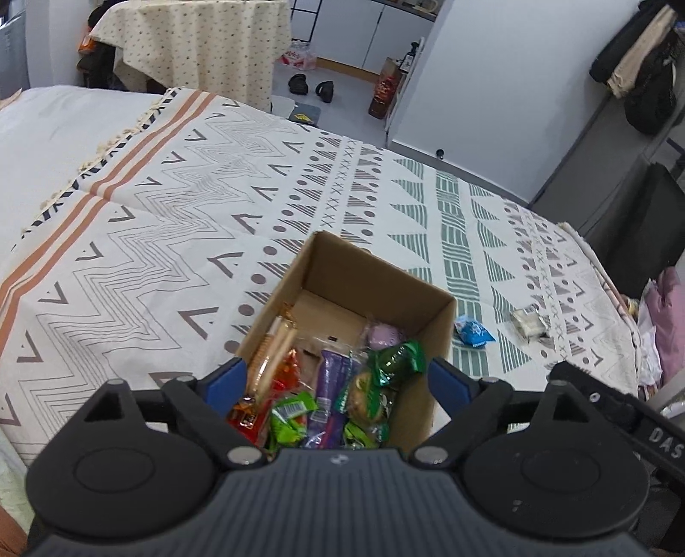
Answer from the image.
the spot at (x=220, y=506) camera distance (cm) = 4.3
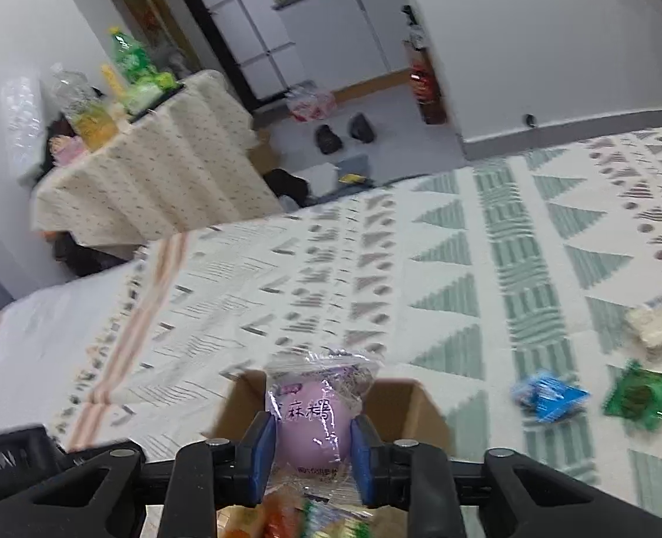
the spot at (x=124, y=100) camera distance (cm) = 90.9
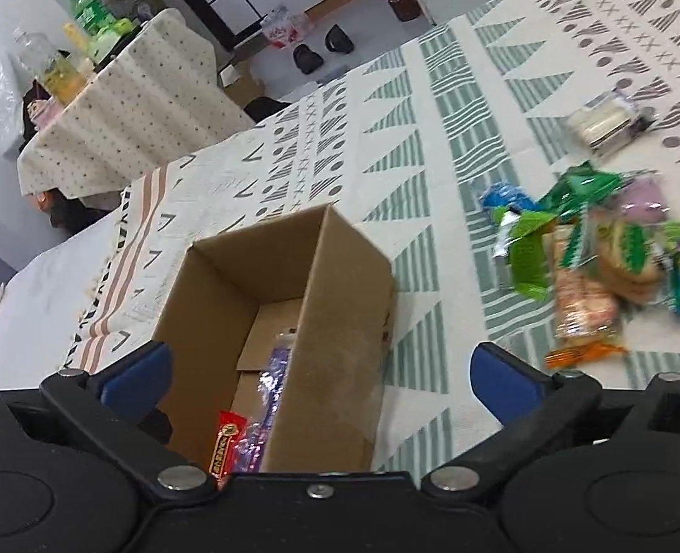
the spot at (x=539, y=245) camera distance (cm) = 28.5
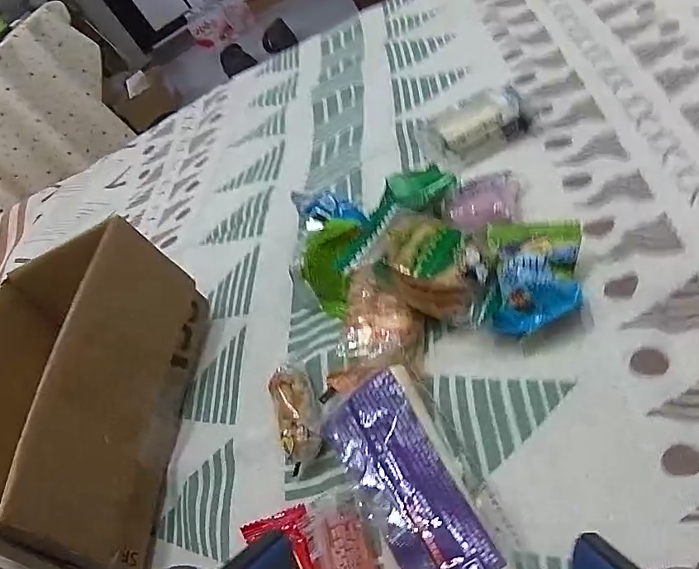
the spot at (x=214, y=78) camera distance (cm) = 238.0
